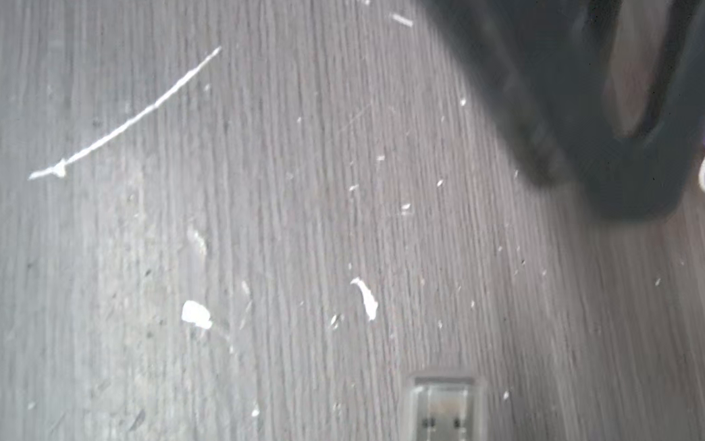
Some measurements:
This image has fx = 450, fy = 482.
Prompt: Distance from camera: which is greater, point <161, 3> or point <647, 334>?
Response: point <161, 3>

Prompt: Please tell me the depth of point <368, 123> as seen from the camera. Report lengths in mm.
Response: 191

Prompt: Estimate depth: the worktop seen at <32, 327>. Report lengths in mm.
Response: 178

Prompt: i need the depth for point <500, 402>
Report lengths in mm.
Response: 166

